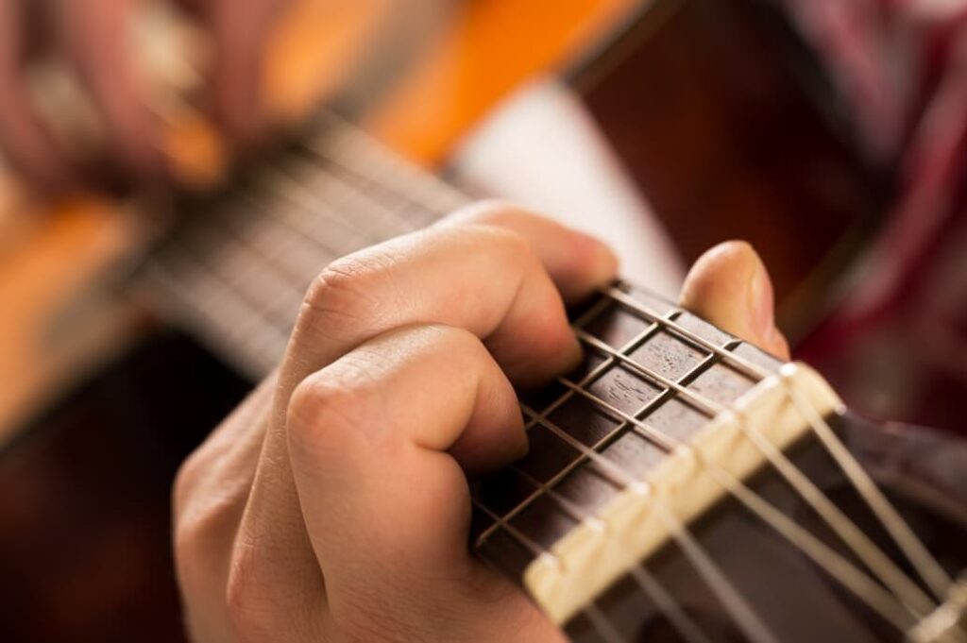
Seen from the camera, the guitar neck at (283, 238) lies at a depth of 30.8 cm.
